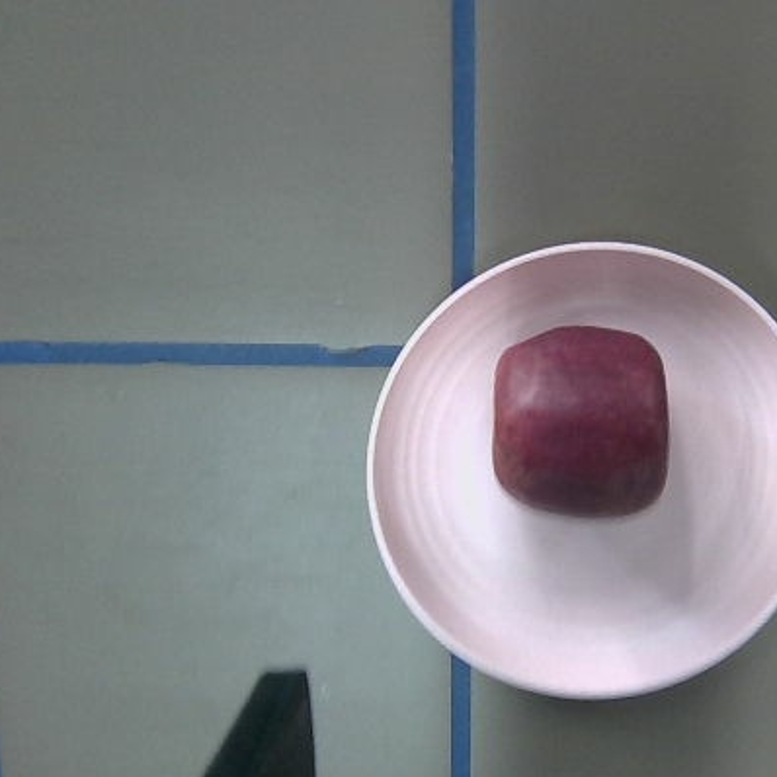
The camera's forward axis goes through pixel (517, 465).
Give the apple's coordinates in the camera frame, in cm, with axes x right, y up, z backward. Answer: (2.4, 1.5, -33.3)
